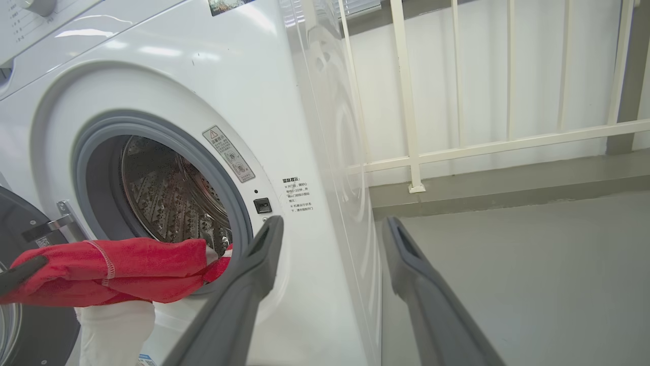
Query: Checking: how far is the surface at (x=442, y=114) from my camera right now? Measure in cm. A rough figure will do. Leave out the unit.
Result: 114
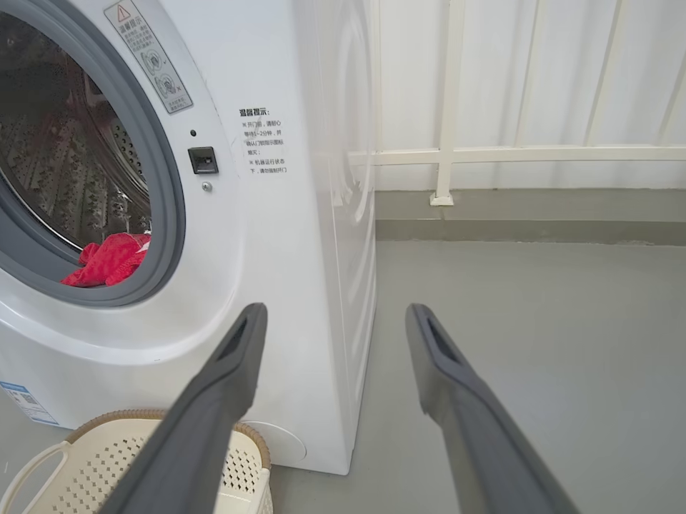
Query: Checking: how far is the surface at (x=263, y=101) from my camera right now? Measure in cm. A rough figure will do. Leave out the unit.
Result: 25
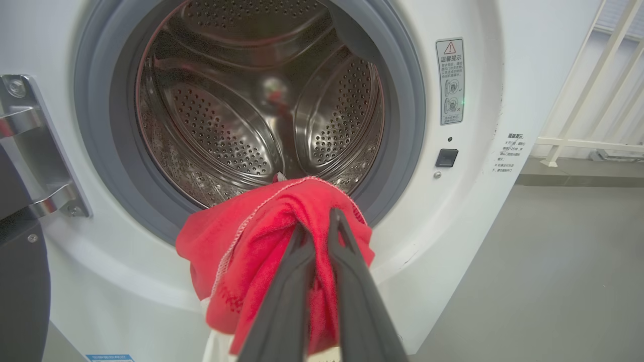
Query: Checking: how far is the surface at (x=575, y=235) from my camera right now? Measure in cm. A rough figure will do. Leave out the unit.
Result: 98
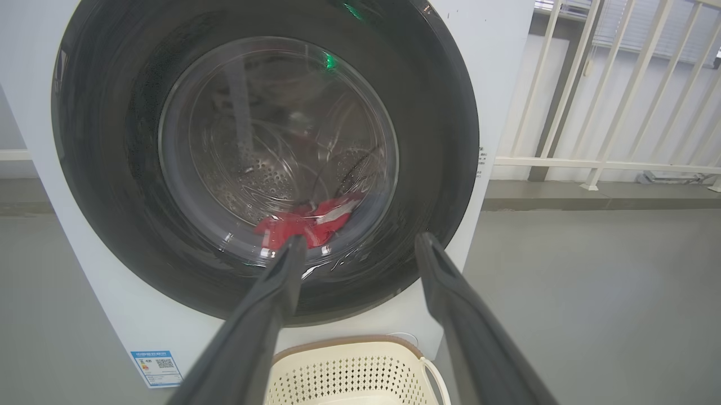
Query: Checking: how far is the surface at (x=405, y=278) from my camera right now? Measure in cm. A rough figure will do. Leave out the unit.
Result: 41
